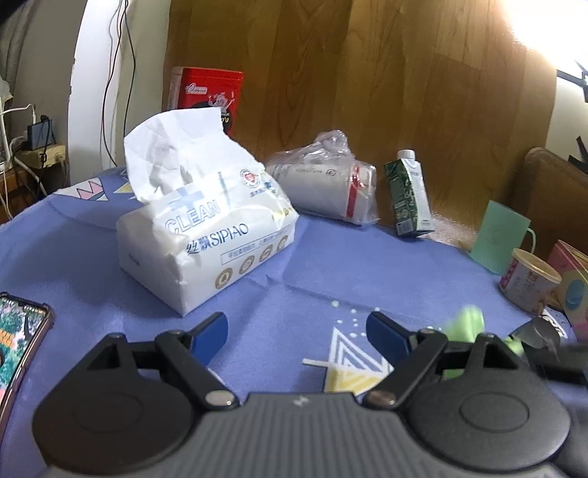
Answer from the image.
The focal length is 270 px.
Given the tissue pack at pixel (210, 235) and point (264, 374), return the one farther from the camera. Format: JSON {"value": "tissue pack at pixel (210, 235)"}
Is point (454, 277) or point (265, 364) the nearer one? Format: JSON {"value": "point (265, 364)"}
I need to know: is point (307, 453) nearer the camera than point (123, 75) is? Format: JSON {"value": true}
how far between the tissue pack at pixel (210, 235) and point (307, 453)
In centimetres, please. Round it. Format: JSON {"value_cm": 15}
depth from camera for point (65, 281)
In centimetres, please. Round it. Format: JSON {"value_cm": 16}
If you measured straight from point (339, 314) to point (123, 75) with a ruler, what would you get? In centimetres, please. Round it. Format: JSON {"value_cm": 66}
